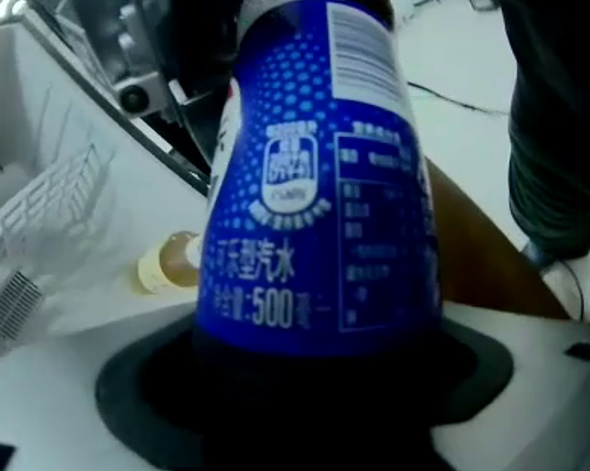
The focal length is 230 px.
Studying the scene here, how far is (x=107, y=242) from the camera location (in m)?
0.338

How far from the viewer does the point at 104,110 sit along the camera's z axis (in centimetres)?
19.9

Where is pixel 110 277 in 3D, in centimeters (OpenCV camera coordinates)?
(-30.1, 8.2, 32.9)

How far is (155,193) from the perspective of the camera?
0.919 ft

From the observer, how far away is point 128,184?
26.8cm

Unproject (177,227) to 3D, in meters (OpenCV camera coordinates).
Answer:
(-0.173, -0.007, 0.321)

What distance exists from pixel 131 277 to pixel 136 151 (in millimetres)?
228

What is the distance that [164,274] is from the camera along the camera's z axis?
0.757 ft

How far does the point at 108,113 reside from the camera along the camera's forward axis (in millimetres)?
203

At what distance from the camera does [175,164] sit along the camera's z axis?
0.267 m

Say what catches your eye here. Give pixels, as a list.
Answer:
- bottle (315, 205)

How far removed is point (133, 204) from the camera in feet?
0.952
